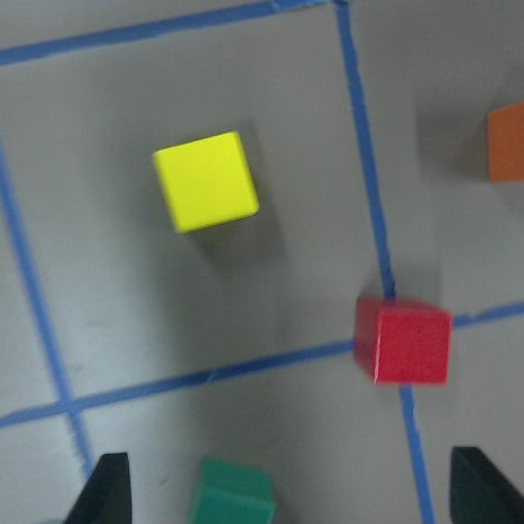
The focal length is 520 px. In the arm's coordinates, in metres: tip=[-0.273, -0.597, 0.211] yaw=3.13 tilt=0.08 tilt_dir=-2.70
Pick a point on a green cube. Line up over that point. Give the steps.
Green cube: at (233, 509)
Spot straight below the gripper: (242, 332)
Offset right in the picture ~ -0.011 m
Offset up in the picture ~ -0.107 m
Picture right, in the arm's axes = (cos(yaw), sin(yaw)) = (cos(3.13), sin(3.13)) = (-1.000, 0.012)
Picture up, in the arm's axes = (-sin(yaw), cos(yaw)) = (-0.012, -1.000)
Move = offset right * picture right + offset up * picture up = -0.011 * (-1.000, 0.012) + (-0.107) * (-0.012, -1.000) = (0.012, 0.107) m
Target = tip + move = (-0.273, -0.597) + (0.012, 0.107) = (-0.261, -0.490) m
Length of the move = sqrt(0.012**2 + 0.107**2) = 0.108 m
Lined up to begin with (within 0.02 m)? 0.108 >= 0.02, so no
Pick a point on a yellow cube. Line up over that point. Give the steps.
Yellow cube: at (205, 178)
Spot straight below the gripper: (242, 332)
Offset right in the picture ~ -0.023 m
Offset up in the picture ~ 0.103 m
Picture right, in the arm's axes = (cos(yaw), sin(yaw)) = (cos(3.13), sin(3.13)) = (-1.000, 0.012)
Picture up, in the arm's axes = (-sin(yaw), cos(yaw)) = (-0.012, -1.000)
Move = offset right * picture right + offset up * picture up = -0.023 * (-1.000, 0.012) + 0.103 * (-0.012, -1.000) = (0.022, -0.103) m
Target = tip + move = (-0.273, -0.597) + (0.022, -0.103) = (-0.251, -0.700) m
Length of the move = sqrt(0.022**2 + (-0.103)**2) = 0.105 m
Lined up to begin with (within 0.02 m)? 0.105 >= 0.02, so no
